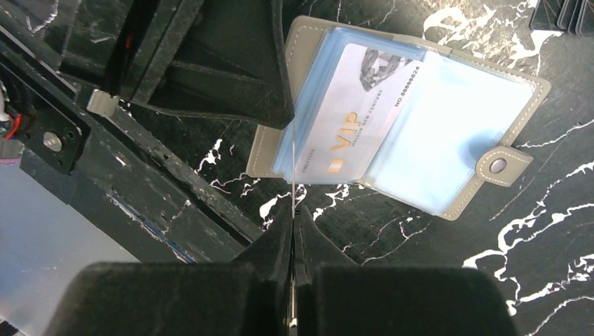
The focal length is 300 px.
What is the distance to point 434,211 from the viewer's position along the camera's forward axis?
218mm

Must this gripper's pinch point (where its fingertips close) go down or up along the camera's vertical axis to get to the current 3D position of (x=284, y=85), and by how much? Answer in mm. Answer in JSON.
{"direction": "up", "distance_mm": 59}

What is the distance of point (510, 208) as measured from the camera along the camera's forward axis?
0.676 feet

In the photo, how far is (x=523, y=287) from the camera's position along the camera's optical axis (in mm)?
229

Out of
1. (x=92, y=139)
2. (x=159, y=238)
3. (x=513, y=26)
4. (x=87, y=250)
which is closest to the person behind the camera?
(x=513, y=26)

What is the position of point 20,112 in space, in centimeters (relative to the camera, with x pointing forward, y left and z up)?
(28.9, 26.6, 5.6)

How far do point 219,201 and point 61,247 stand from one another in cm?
25.5

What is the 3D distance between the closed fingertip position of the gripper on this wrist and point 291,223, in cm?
3.4

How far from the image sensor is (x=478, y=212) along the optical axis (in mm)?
214

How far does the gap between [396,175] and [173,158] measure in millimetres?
193

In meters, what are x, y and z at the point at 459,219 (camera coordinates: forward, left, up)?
(0.220, -0.118, -0.035)

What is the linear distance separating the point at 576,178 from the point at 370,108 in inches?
5.45

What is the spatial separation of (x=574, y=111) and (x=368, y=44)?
0.130 m

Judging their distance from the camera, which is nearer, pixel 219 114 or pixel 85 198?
pixel 219 114

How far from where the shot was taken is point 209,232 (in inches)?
11.77

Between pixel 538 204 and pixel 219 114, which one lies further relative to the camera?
pixel 538 204

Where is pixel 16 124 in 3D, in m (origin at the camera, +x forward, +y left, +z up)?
(0.292, 0.274, 0.045)

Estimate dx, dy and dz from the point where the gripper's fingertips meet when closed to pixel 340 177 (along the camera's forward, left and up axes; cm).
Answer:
(5.6, -3.1, 1.5)

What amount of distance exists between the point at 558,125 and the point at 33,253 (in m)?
0.570

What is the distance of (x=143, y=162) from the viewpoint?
0.939 ft

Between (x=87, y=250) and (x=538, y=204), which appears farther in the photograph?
(x=87, y=250)

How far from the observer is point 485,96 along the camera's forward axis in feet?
0.590

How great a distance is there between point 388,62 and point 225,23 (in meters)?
0.089

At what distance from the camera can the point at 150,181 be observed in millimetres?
292

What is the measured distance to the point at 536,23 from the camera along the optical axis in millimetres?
160

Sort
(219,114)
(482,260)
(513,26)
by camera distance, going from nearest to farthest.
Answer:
(219,114) → (513,26) → (482,260)

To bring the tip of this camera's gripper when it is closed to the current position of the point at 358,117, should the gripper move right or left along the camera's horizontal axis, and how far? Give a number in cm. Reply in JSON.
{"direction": "right", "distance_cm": 3.8}
